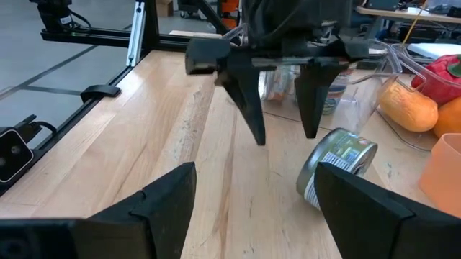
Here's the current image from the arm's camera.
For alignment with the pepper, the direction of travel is right.
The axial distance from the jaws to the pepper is 0.28 metres.
